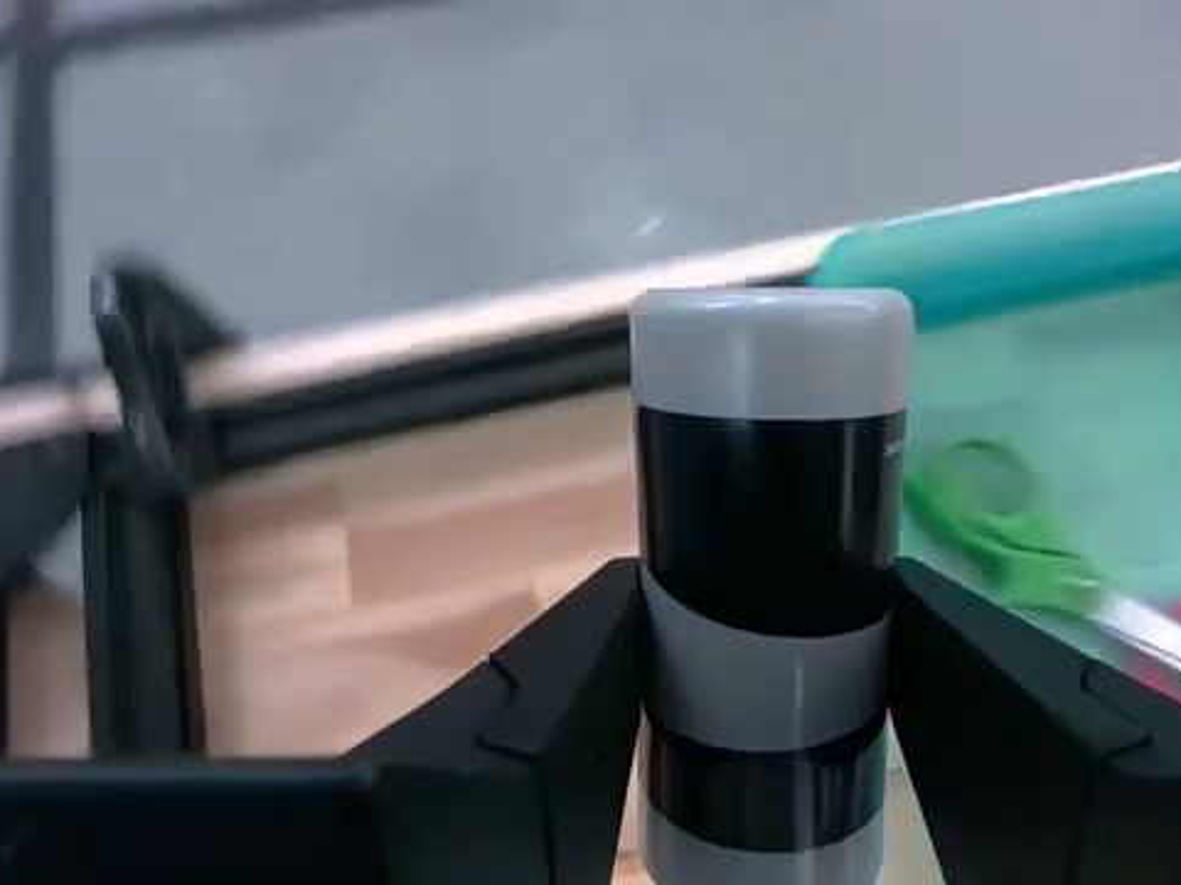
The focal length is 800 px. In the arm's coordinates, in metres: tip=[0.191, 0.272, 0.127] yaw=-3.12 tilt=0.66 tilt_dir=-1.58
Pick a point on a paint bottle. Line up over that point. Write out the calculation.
Paint bottle: pixel (771, 367)
Where the gripper would land: (767, 588)
Offset right in the image ≈ -0.003 m
Offset up in the image ≈ 0.018 m
Image right, in the arm's axes = (cos(yaw), sin(yaw)) = (cos(-3.12), sin(-3.12)) = (-1.000, -0.022)
Image up, in the arm's axes = (-sin(yaw), cos(yaw)) = (0.022, -1.000)
Move = offset right * image right + offset up * image up = -0.003 * (-1.000, -0.022) + 0.018 * (0.022, -1.000) = (0.003, -0.018) m
Target = tip + move = (0.191, 0.272) + (0.003, -0.018) = (0.194, 0.254) m
Length of the move = sqrt(0.003^2 + (-0.018)^2) = 0.018 m
Already lined up (within 0.02 m)? 0.018 < 0.02, so yes
